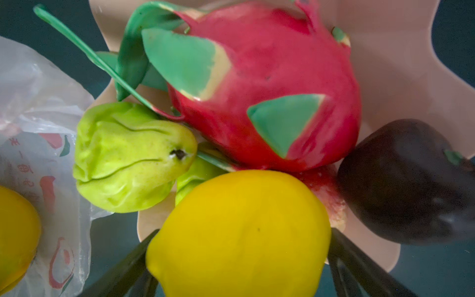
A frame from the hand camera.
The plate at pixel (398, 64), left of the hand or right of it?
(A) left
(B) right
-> B
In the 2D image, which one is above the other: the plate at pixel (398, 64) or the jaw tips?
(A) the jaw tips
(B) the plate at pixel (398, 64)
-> B
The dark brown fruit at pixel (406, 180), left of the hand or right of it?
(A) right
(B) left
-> A
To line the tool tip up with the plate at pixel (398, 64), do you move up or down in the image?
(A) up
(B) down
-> A
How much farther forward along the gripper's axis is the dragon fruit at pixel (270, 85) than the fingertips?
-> 0.4 inches
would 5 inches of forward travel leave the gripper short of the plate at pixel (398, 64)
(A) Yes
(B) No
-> B
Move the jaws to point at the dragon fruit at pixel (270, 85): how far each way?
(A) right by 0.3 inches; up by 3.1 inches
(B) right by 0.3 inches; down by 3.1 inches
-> A
